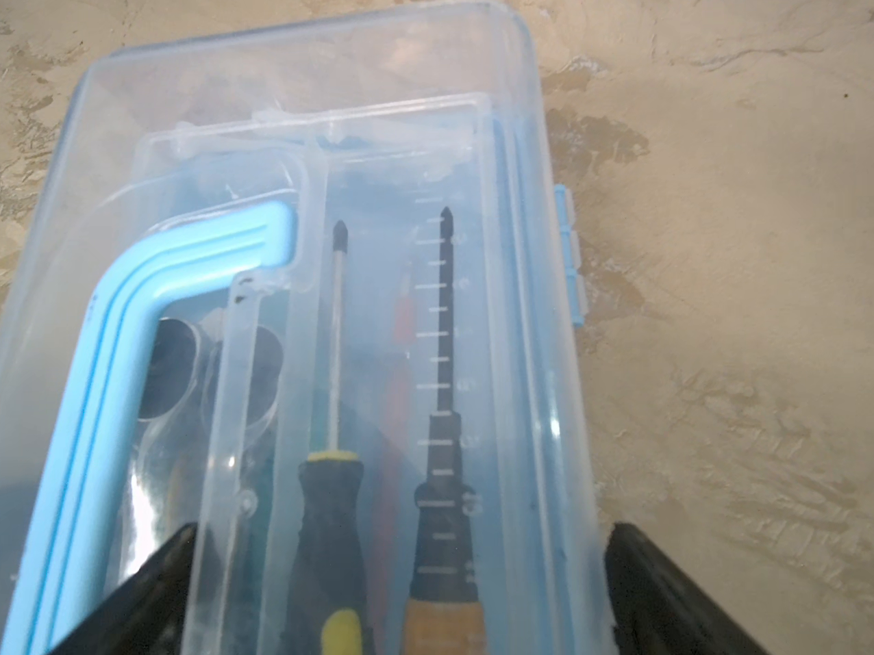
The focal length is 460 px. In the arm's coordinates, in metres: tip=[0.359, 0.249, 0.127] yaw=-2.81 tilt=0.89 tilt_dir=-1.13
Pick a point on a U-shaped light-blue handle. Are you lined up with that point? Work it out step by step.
U-shaped light-blue handle: at (186, 261)
Spot straight below the gripper: (444, 534)
Error right in the image ≈ -0.053 m
Error up in the image ≈ 0.063 m
Image right, in the arm's axes = (cos(yaw), sin(yaw)) = (cos(-2.81), sin(-2.81)) = (-0.946, -0.326)
Image up, in the arm's axes = (-sin(yaw), cos(yaw)) = (0.326, -0.946)
Move = error right × image right + error up × image up = -0.053 × (-0.946, -0.326) + 0.063 × (0.326, -0.946) = (0.071, -0.042) m
Target = tip + move = (0.359, 0.249) + (0.071, -0.042) = (0.430, 0.207) m
Distance to move = √(0.071² + (-0.042)²) = 0.082 m
Lined up (within 0.02 m)? 0.082 ≥ 0.02, so no
